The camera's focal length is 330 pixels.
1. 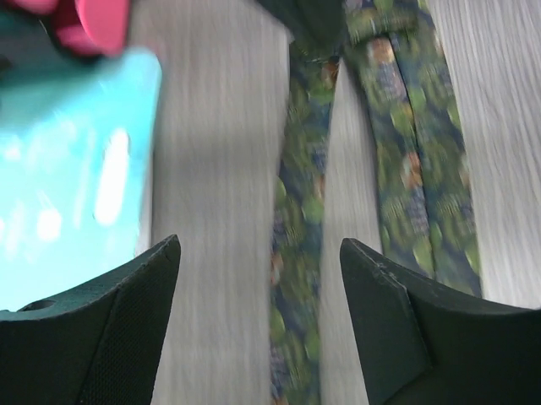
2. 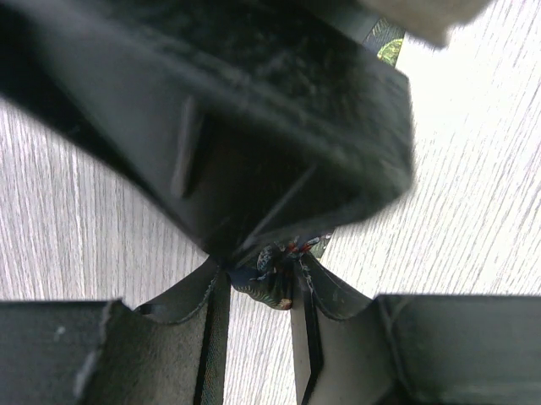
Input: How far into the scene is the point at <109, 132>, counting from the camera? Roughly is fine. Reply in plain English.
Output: Looks like 6 cm.
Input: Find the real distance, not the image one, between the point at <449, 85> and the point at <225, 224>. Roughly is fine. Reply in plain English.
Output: Approximately 11 cm.
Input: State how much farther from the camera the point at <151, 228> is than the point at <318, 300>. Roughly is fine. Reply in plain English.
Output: Something like 7 cm.
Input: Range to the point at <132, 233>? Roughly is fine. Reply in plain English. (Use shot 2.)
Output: Depth: 16 cm.
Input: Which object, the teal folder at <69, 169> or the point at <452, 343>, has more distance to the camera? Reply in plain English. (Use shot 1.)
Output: The teal folder at <69, 169>.
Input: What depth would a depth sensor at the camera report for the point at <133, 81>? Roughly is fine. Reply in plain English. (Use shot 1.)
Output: It's about 30 cm away.
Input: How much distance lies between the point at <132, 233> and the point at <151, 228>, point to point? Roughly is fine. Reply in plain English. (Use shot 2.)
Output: About 1 cm apart.
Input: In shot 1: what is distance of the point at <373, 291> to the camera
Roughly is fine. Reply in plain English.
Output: 11 cm, roughly.
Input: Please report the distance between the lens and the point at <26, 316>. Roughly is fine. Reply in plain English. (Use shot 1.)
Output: I'd say 6 cm.
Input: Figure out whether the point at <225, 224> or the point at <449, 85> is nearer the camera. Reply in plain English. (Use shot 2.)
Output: The point at <225, 224> is the nearer one.
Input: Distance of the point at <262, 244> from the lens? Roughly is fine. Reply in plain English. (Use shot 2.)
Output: 9 cm from the camera.
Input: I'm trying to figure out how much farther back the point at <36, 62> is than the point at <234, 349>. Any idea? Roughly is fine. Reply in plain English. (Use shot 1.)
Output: It's 6 cm farther away.
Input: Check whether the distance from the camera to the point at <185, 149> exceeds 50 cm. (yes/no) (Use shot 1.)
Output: No
